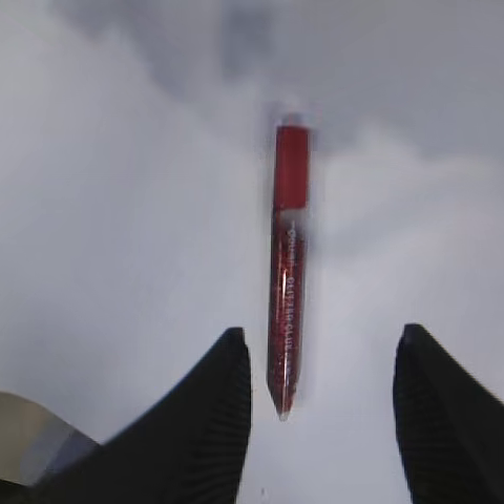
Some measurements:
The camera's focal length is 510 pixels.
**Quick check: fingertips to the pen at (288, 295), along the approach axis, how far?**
That'd be 3.5 in.

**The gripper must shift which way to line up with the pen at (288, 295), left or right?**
Left, I think.

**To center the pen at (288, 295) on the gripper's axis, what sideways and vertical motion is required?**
Move the gripper 0.5 in left and 1.6 in down.

